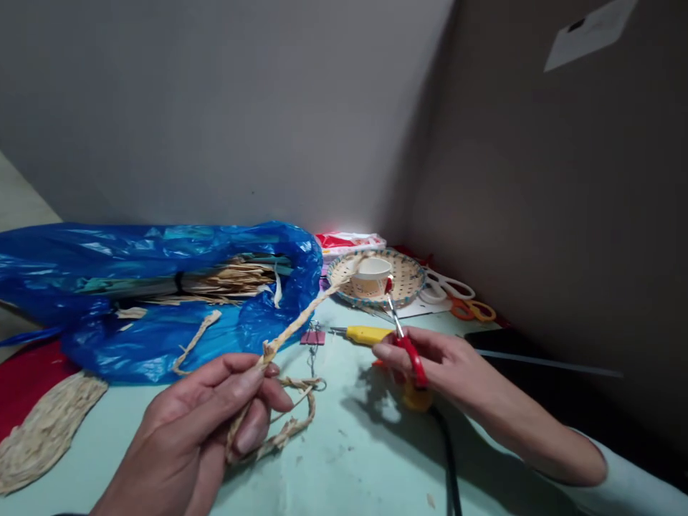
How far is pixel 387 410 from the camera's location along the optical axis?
0.759 ft

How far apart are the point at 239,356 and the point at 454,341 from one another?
17.7cm

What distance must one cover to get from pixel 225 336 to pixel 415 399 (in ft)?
0.823

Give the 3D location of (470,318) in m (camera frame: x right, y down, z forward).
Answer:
(0.191, 0.123, 0.362)

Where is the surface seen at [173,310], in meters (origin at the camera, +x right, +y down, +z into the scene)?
(-0.278, 0.115, 0.337)

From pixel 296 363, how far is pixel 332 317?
0.347 feet

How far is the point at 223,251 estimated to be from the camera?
0.356 m

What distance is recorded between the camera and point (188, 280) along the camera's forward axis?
14.06 inches

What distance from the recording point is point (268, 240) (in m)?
0.386

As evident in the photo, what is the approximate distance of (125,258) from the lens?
0.281 m

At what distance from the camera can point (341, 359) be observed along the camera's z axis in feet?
0.928

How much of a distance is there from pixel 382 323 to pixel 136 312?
15.52 inches

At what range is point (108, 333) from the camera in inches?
10.91

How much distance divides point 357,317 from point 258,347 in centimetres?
16.0

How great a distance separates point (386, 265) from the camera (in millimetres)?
380

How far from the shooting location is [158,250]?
311 millimetres

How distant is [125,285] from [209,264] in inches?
5.99

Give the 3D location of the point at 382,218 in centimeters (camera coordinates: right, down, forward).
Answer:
(9.7, -13.4, 58.6)
